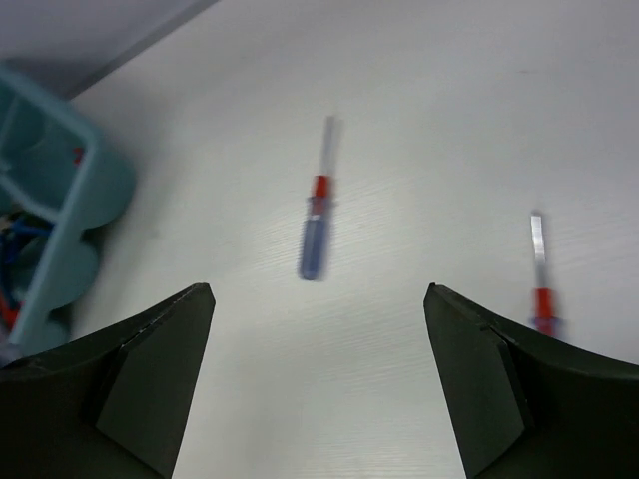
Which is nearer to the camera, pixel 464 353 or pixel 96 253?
pixel 464 353

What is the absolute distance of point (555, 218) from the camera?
0.30m

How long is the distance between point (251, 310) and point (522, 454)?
14.31 inches

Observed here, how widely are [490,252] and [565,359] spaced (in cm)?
26.5

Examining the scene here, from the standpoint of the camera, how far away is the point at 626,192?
284 mm

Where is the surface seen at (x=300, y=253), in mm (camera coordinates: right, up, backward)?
(-16, -16, -400)

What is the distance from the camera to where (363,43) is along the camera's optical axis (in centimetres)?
38.7

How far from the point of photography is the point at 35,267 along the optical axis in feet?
1.82

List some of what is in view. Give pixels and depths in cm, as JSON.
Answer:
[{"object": "teal-blue plastic tray", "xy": [100, 191], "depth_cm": 46.1}]

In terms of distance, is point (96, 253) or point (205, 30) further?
point (96, 253)

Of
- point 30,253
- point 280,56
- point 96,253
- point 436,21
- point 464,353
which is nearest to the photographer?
point 464,353

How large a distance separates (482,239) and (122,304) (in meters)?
0.44

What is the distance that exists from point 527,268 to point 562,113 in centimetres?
12.6

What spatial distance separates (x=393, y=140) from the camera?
366 mm

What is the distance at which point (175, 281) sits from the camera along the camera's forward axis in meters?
0.47

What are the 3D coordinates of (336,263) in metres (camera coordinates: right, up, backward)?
(0.020, -0.025, -0.381)

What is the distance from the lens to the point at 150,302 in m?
0.49

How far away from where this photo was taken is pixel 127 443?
0.09 m
